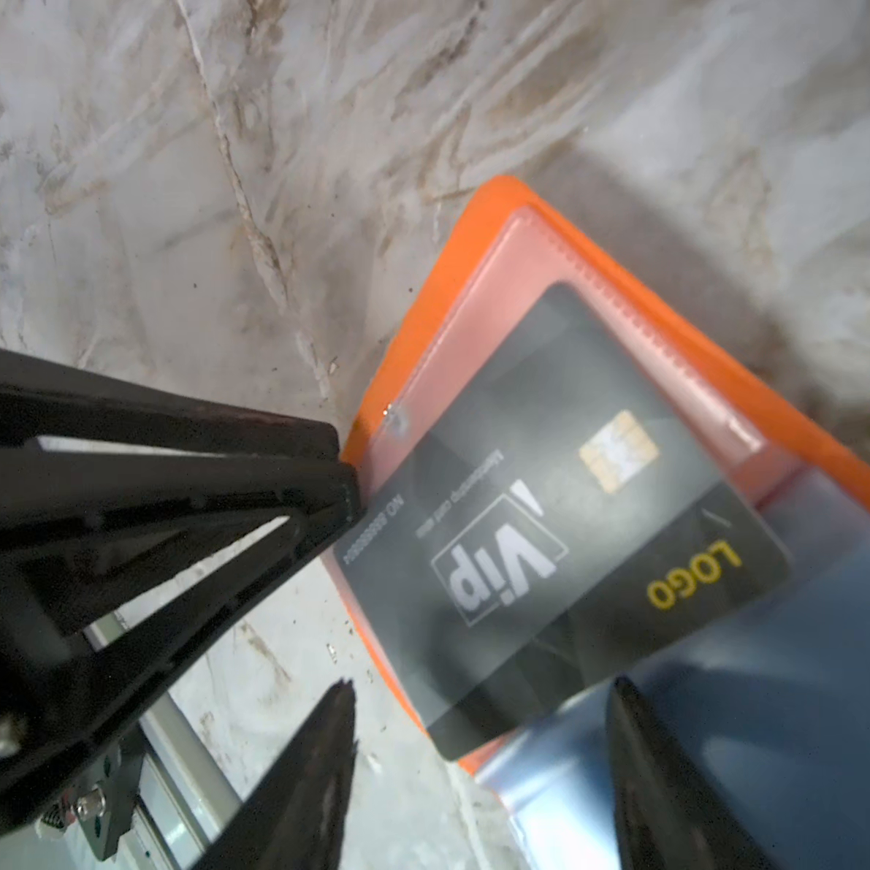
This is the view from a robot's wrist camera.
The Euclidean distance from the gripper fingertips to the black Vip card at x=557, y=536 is 37 millimeters.
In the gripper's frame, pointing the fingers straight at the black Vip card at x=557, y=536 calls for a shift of 14 millimeters right and 33 millimeters up.
